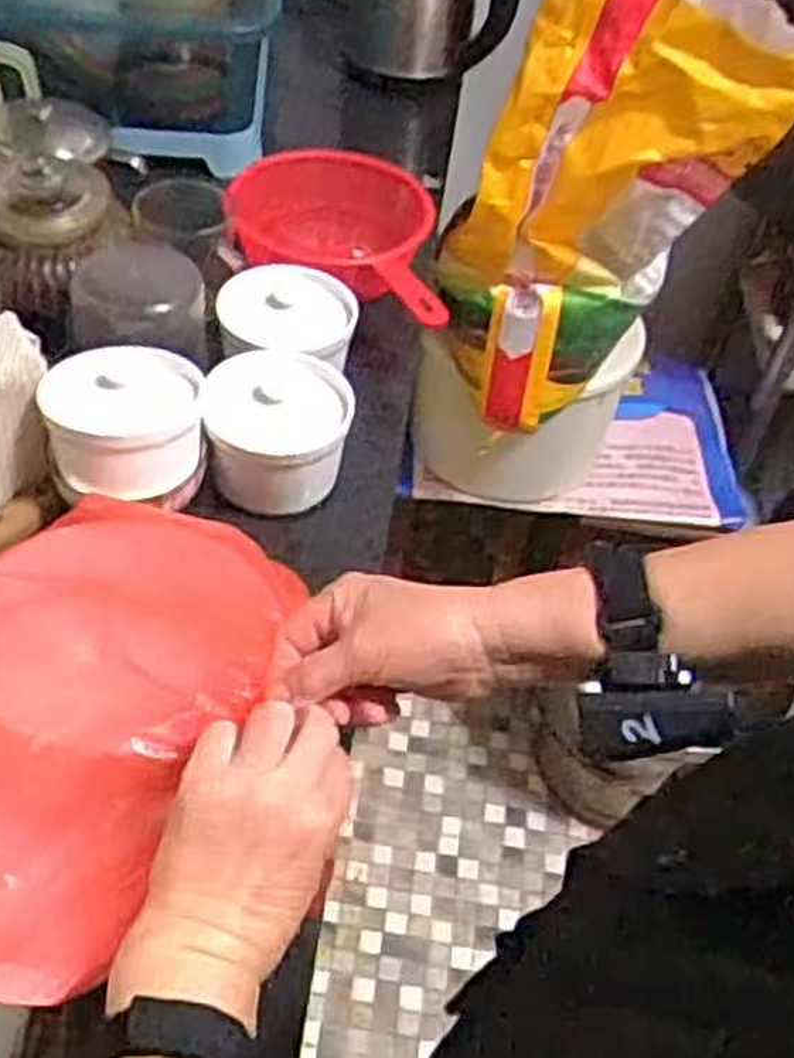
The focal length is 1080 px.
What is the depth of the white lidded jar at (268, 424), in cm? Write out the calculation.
Edge pixels: (276, 350), (276, 517)
Actual size: about 12.5 cm
Size in pixels = 517 - 350 = 167 px
Depth = focal length * actual size / size in pixels = 1080 * 12.5 / 167 = 80.8 cm
